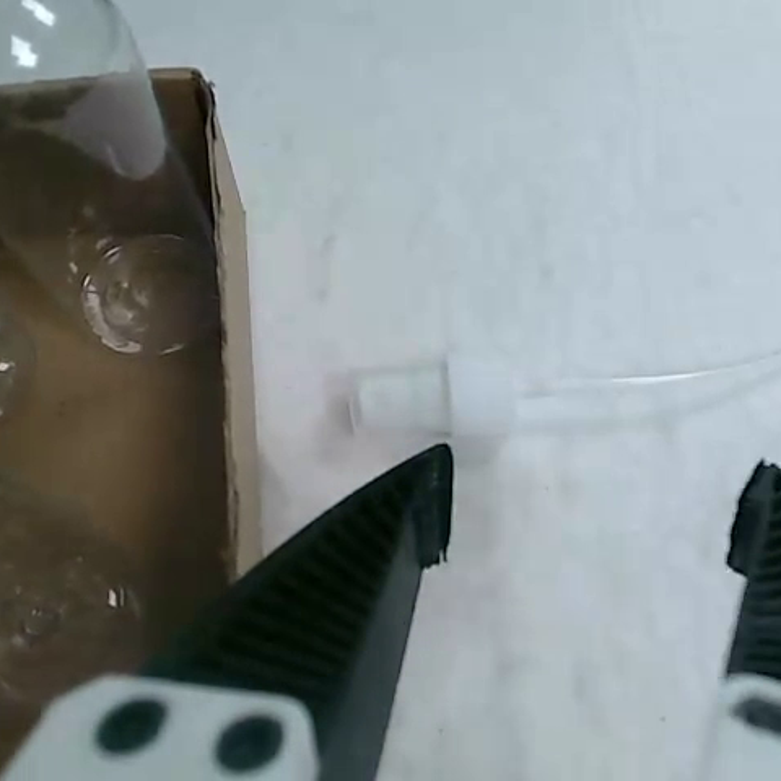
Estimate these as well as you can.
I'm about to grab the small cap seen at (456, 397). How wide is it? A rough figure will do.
0.02 m

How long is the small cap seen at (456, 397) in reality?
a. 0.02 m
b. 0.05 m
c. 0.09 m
b

